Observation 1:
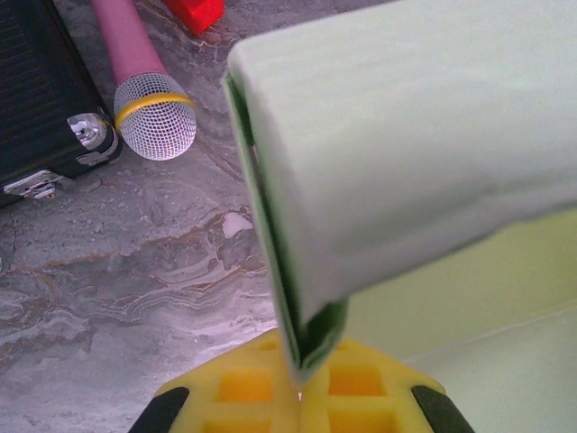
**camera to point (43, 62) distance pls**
0.191 metres

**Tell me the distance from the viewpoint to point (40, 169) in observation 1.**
0.199 metres

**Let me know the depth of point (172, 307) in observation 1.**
0.257 metres

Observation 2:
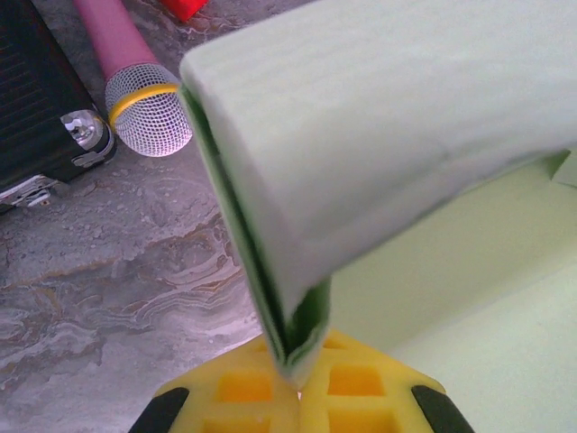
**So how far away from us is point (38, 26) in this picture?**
0.182 metres

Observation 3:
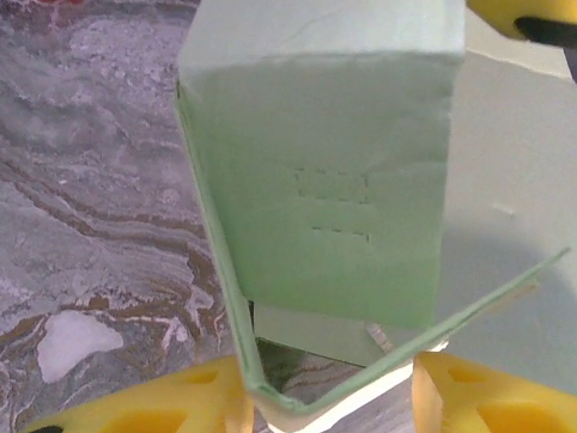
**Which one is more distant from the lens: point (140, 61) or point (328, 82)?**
Point (140, 61)

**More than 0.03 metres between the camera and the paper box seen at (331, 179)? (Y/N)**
Y

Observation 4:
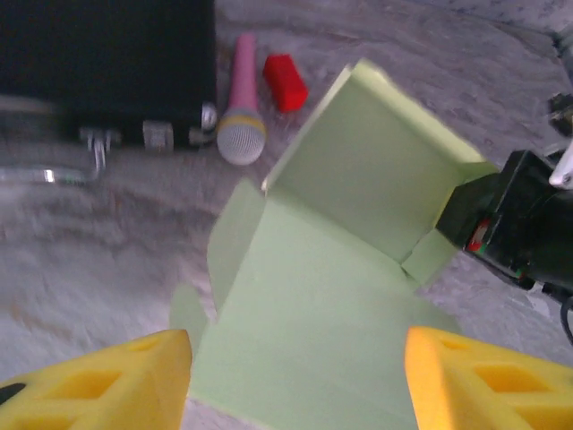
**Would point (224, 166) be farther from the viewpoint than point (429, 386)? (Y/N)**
Y

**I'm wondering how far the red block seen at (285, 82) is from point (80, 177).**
0.236 metres

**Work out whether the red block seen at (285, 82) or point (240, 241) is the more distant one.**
The red block seen at (285, 82)

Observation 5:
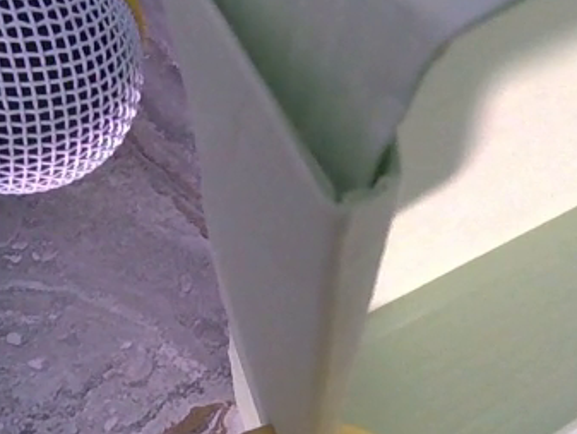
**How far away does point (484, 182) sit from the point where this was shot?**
0.134 metres

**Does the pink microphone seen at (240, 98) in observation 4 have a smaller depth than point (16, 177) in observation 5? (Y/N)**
N

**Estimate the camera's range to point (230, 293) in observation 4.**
0.186 metres

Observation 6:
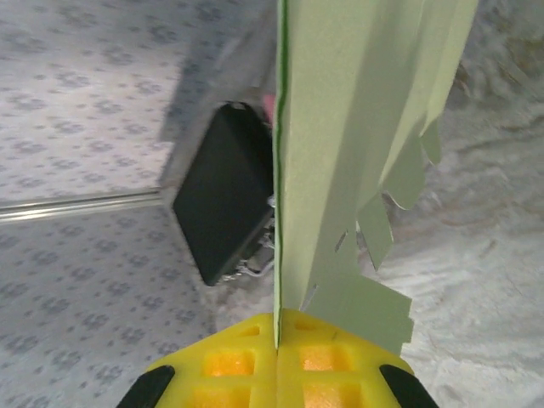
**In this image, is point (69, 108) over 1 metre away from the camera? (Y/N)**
N

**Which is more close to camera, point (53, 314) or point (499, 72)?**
Point (499, 72)

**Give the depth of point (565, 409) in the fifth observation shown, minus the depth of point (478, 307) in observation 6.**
-0.198 metres

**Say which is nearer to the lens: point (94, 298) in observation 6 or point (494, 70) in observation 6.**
Point (494, 70) in observation 6

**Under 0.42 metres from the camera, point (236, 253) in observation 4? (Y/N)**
Y

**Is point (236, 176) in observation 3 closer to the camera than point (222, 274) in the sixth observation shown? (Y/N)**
Y

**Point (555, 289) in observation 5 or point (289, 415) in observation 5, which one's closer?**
Point (289, 415) in observation 5

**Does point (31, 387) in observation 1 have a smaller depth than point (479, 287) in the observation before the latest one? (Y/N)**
N

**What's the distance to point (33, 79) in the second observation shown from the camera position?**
0.174 metres

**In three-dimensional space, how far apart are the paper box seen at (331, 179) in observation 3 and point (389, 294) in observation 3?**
0.024 metres

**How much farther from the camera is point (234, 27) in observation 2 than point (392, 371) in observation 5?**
0.129 metres

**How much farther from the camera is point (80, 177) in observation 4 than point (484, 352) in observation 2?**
0.194 metres

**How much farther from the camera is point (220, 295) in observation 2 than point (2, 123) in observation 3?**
0.087 metres

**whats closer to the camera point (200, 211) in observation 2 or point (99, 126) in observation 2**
Point (99, 126) in observation 2

